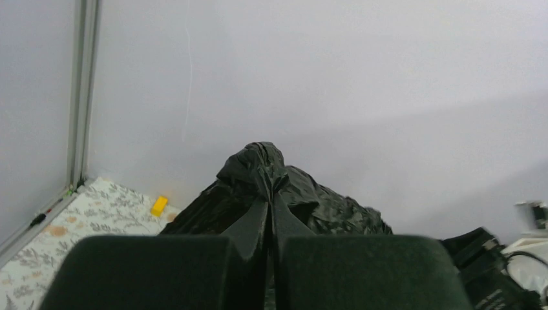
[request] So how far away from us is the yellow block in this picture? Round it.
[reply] 76 cm
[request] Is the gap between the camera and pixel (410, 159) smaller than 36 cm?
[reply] Nope
